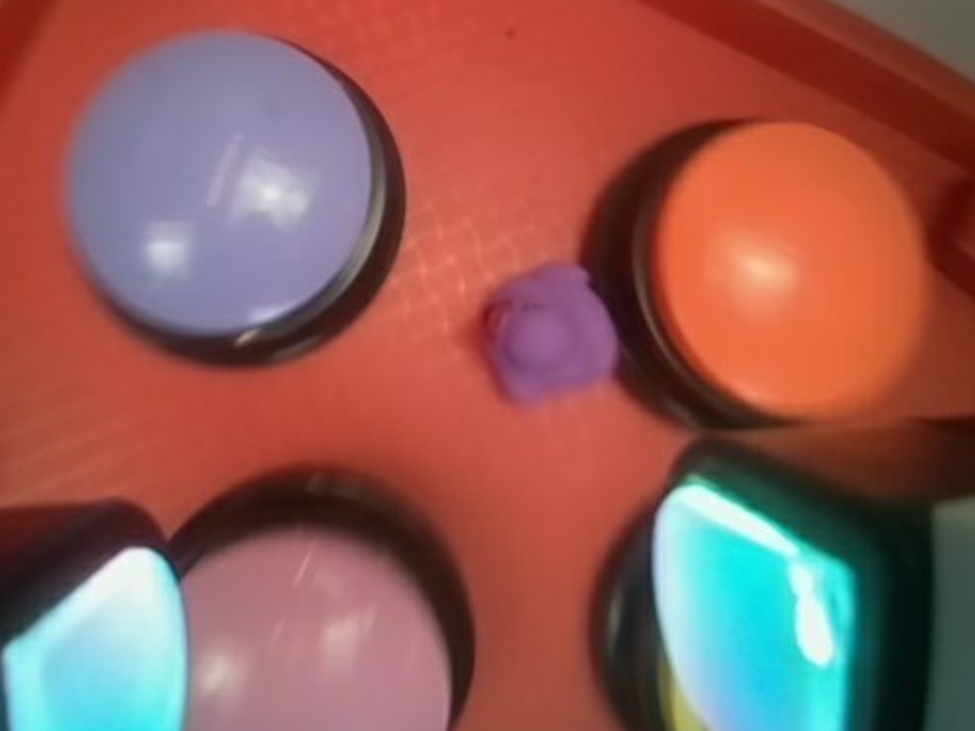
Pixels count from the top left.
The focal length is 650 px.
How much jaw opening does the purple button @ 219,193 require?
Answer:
7.3 centimeters
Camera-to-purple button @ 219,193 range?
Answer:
14.2 centimeters
